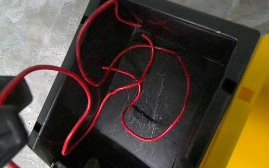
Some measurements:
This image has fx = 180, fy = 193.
[request] Work out how far the black bin located at column 246, row 40 is from the surface at column 188, row 65. Answer in millimeters. Format: JSON
[reply] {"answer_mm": 82}
[request] Checking: how far is the surface at column 266, row 47 from the surface at column 234, row 55? Answer in millimeters. Format: JSON
[reply] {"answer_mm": 16}
[request] Checking: how far is the black bin located at column 246, row 40 from my camera right now? Answer in millimeters. Format: JSON
[reply] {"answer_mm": 100}
[request] Which object lies further away from the lens, the surface at column 192, row 76 or the surface at column 236, row 43? Format: JSON
[reply] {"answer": "surface at column 192, row 76"}
[request] Distance from camera: which is greater, the surface at column 234, row 55 or the surface at column 195, row 33? Format: JSON
[reply] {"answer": "surface at column 195, row 33"}
[request] What's the depth of the surface at column 266, row 47 in this frame? Answer in millimeters. Format: JSON
[reply] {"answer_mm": 96}
[request] Which is farther from the spot the photo was taken from, the surface at column 188, row 65 or the surface at column 7, row 126? Format: JSON
[reply] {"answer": "surface at column 188, row 65"}
